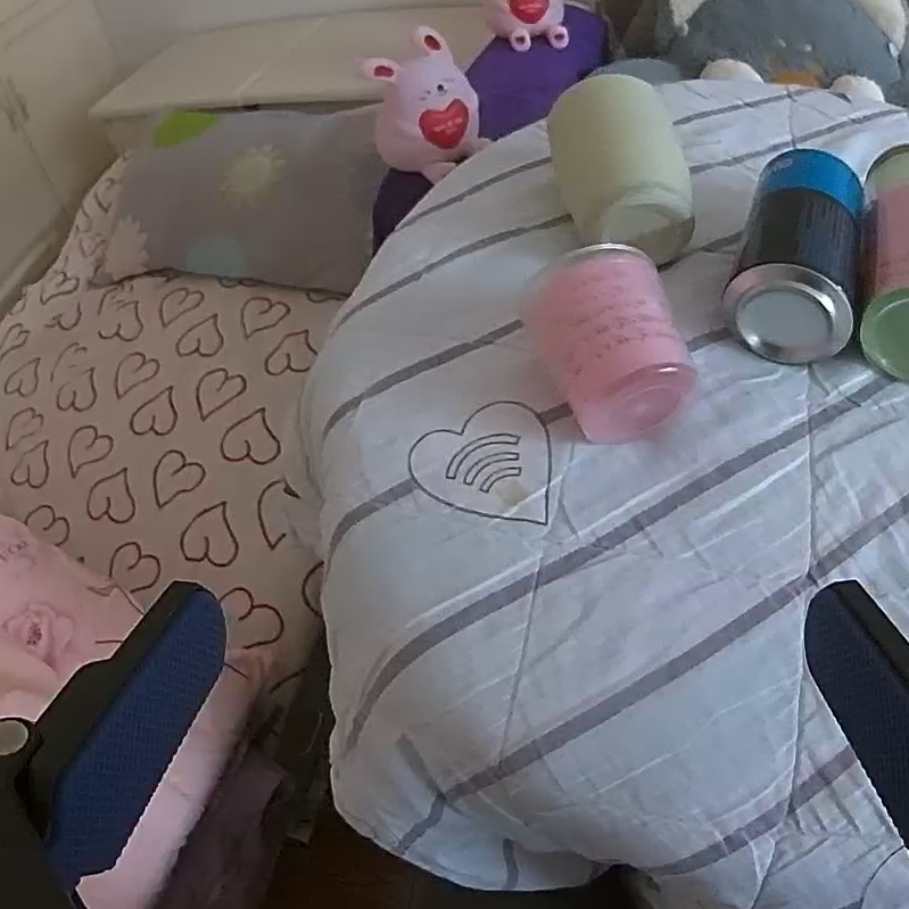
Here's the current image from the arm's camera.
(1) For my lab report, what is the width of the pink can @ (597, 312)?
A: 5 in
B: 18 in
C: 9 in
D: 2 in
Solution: D
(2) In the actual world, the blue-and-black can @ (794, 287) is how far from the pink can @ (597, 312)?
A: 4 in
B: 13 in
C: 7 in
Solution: A
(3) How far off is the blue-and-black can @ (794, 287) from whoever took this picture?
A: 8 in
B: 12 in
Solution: B
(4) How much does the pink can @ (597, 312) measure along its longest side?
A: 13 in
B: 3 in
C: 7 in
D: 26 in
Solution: B
